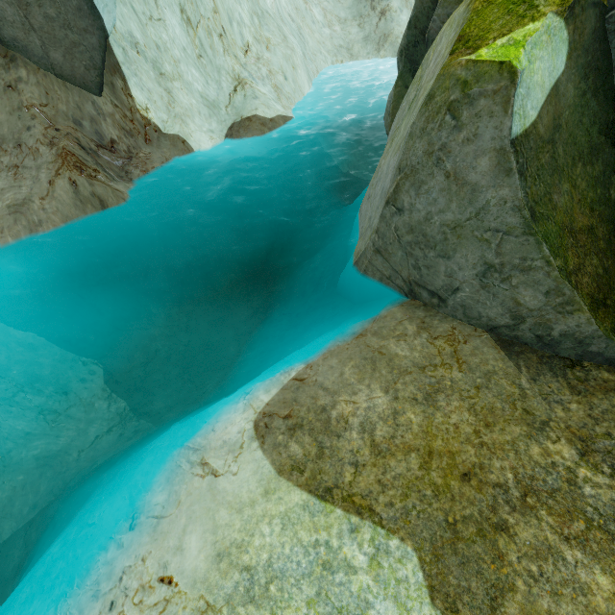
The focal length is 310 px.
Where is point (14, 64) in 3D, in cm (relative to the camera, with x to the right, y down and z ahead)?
(-1152, -955, 1210)

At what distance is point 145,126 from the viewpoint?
15.2 m

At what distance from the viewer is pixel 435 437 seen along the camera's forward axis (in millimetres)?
5664

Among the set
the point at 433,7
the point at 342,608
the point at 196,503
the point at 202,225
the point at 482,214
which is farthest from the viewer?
the point at 202,225

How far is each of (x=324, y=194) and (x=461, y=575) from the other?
18.4m

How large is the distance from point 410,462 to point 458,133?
5908 mm

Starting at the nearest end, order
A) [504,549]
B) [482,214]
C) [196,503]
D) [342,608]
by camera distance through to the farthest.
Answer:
[342,608] → [504,549] → [196,503] → [482,214]

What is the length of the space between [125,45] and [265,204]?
30.4 ft

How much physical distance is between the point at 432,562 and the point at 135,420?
11.1m

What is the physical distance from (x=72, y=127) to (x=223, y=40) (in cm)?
992

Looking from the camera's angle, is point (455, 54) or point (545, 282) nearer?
point (455, 54)

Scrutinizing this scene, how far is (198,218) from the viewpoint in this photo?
15477 mm

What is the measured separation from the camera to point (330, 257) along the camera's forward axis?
1326 cm

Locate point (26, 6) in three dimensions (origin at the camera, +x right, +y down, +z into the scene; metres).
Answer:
(-9.91, -10.62, 10.84)

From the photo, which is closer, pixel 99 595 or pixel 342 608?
pixel 342 608

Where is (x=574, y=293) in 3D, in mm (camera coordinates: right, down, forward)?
(5085, -266, 5863)

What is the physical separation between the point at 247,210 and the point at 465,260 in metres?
12.9

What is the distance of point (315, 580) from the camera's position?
445 cm

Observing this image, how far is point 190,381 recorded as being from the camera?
13164 millimetres

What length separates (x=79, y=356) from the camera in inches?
476

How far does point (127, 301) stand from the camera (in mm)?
13758

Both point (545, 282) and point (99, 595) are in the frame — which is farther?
point (545, 282)

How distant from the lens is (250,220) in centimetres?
1661
